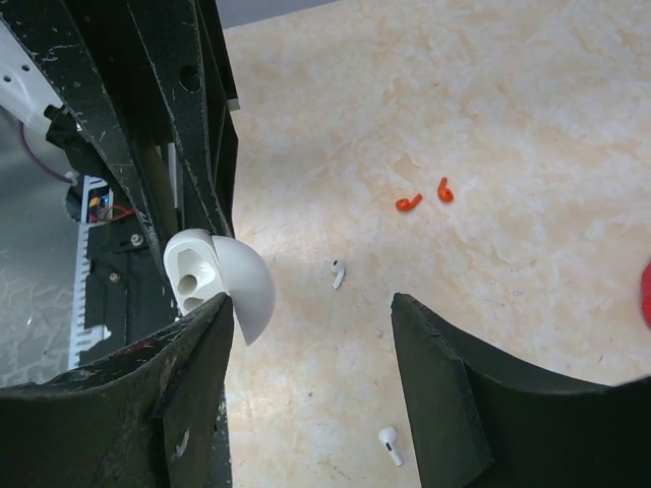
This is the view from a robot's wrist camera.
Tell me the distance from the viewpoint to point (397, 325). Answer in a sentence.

It's roughly 0.136 m from the lens.

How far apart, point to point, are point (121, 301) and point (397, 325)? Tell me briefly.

Close to 0.405 m.

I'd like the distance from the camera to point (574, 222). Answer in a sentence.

It's roughly 0.423 m from the lens.

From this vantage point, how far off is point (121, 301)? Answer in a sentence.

Point (121, 301) sits about 0.448 m away.

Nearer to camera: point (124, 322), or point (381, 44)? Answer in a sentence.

Point (124, 322) is in front.

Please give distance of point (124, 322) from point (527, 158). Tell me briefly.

About 0.494 m.

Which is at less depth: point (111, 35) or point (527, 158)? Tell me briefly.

Point (111, 35), it seems.

